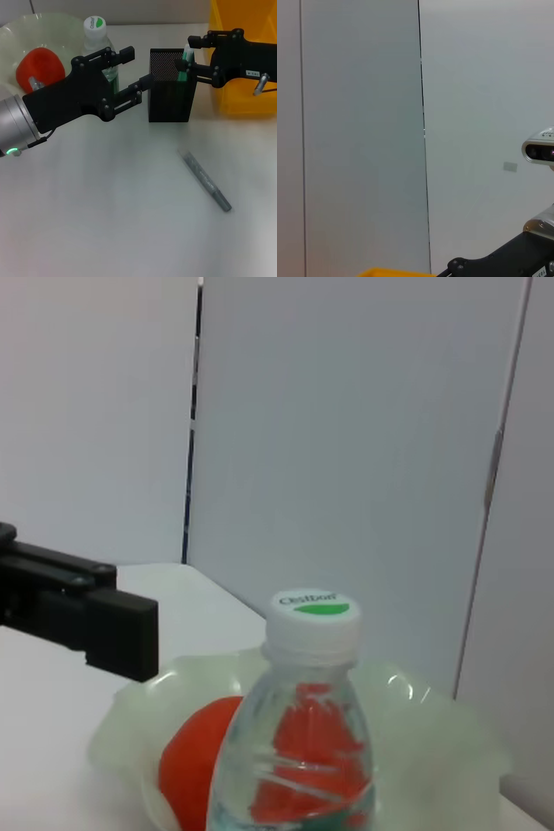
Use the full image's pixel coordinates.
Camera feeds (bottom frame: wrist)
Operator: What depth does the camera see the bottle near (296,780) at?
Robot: 27.5 centimetres
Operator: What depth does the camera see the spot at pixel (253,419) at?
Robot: 75.0 centimetres
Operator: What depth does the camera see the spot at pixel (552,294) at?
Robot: 46.6 centimetres
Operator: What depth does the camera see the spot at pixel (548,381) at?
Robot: 47.2 centimetres
